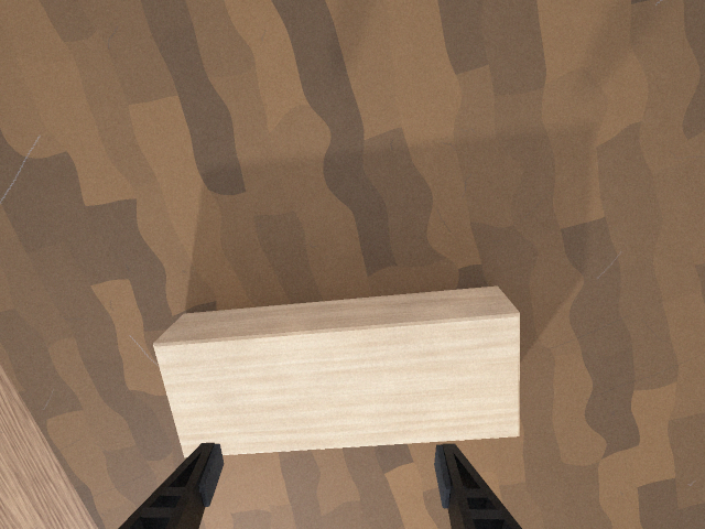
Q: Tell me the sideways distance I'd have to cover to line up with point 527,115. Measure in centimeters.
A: 7.4 centimeters to the right
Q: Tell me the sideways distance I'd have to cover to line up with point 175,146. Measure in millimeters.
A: 64 millimeters to the left
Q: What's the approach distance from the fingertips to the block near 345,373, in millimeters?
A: 28 millimeters
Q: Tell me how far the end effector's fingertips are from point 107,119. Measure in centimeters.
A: 15.3 centimeters
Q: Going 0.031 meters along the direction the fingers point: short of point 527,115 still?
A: Yes
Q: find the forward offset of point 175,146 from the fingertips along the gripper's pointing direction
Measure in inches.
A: 2.8 inches
